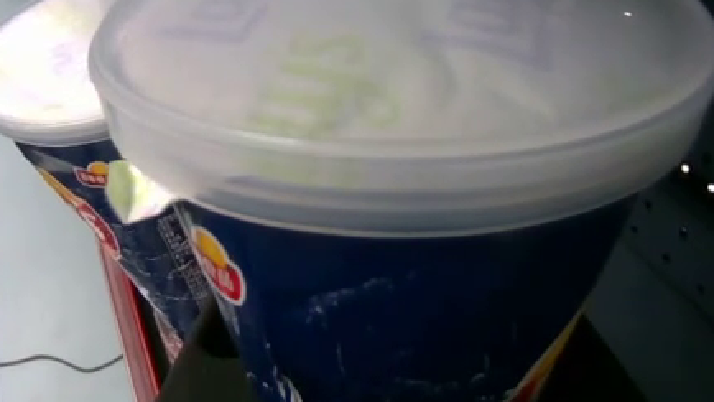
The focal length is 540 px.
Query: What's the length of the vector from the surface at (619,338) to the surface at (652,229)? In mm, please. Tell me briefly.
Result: I get 70 mm.
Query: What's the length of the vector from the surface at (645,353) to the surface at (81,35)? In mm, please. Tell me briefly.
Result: I get 316 mm.
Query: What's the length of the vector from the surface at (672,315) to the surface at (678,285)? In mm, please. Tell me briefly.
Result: I get 19 mm.
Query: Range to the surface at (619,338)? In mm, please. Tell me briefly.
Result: The camera is 315 mm from the surface at (619,338).
